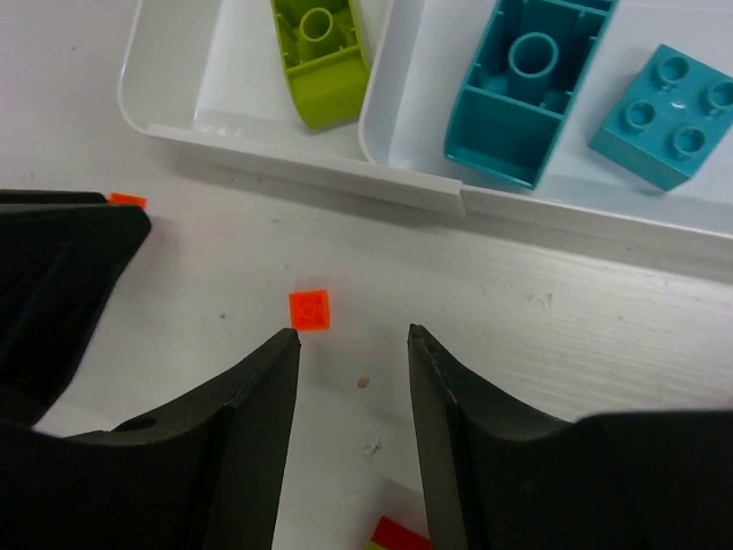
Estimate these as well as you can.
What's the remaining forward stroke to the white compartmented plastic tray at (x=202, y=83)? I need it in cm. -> 11.9 centimeters
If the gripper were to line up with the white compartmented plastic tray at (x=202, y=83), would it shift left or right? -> left
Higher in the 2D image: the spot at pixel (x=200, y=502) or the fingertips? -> the fingertips
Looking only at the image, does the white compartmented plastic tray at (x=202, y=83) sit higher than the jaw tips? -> yes
